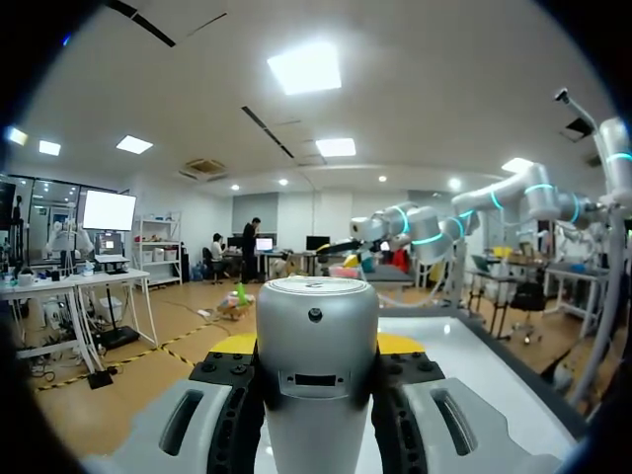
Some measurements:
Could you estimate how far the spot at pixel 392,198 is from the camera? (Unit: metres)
approximately 4.76 meters
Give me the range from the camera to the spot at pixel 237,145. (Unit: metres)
approximately 2.96 meters
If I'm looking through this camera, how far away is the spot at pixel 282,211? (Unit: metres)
approximately 5.24 meters
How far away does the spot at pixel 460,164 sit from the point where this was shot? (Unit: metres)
approximately 3.22 meters
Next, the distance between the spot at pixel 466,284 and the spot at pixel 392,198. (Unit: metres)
approximately 2.62 meters
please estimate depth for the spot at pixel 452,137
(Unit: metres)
approximately 2.39 meters
